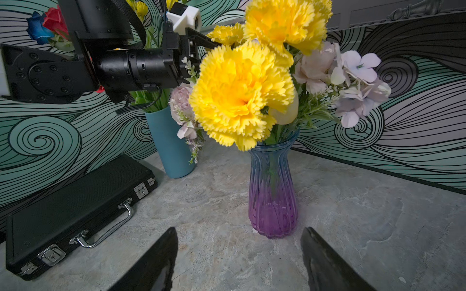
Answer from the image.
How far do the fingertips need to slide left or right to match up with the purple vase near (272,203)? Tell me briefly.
Something like 2.5 inches to the right.
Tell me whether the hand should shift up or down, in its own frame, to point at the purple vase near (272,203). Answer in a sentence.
The gripper should go down.
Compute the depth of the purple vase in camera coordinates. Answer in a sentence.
It's about 11.9 inches away.
